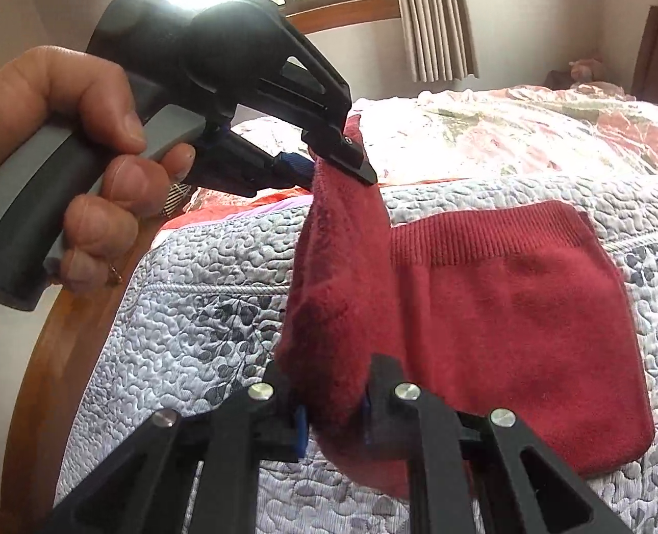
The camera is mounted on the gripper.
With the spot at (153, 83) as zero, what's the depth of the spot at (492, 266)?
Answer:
The gap is 19.6 centimeters.
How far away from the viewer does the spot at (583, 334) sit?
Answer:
Approximately 22.8 centimeters.
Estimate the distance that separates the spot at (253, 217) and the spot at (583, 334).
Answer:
approx 48.5 centimeters
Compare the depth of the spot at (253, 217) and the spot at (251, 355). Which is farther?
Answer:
the spot at (253, 217)
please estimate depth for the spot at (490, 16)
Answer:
I'd estimate 101.4 centimeters.
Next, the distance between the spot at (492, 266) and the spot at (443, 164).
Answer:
That's roughly 60.1 centimeters.
